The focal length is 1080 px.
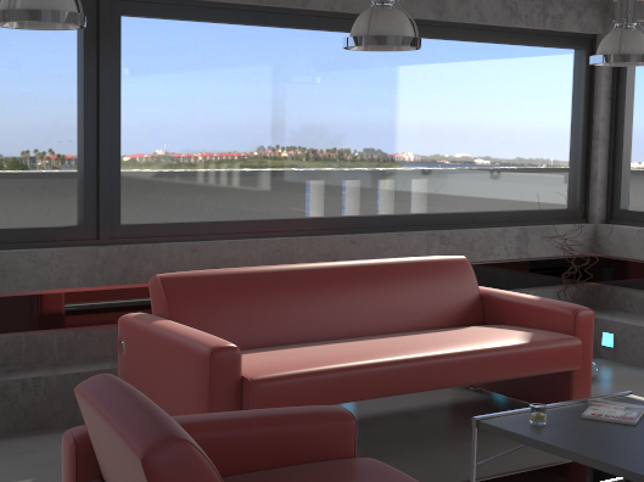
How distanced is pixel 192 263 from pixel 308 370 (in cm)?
172

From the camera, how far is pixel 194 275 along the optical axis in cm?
588

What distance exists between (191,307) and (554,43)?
413 centimetres

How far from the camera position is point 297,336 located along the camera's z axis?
20.0ft

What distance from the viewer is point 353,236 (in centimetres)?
741

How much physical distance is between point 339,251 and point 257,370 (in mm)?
2290

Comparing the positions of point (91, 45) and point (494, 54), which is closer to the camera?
point (91, 45)

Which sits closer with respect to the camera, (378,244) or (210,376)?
(210,376)

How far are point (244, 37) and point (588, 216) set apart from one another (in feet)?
11.3

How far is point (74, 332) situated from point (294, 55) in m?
2.35

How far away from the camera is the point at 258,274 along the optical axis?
6.09 metres

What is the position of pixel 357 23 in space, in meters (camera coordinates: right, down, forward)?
(0.17, -1.07, 5.35)

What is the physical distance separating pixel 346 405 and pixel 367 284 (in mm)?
775

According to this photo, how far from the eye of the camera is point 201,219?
6.88m

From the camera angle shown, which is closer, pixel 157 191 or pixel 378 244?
pixel 157 191

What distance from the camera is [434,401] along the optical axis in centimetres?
681

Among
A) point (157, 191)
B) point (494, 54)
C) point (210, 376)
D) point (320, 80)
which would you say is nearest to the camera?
point (210, 376)

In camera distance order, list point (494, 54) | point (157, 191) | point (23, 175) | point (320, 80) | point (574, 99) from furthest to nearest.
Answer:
point (574, 99)
point (494, 54)
point (320, 80)
point (157, 191)
point (23, 175)

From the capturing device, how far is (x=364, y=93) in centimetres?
753

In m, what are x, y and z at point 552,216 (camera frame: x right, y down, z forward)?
(1.80, -0.20, 8.63)

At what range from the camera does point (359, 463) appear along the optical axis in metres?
3.77

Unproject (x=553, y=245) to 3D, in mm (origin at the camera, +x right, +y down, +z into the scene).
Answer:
(1787, 33, 8534)

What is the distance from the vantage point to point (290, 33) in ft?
23.4
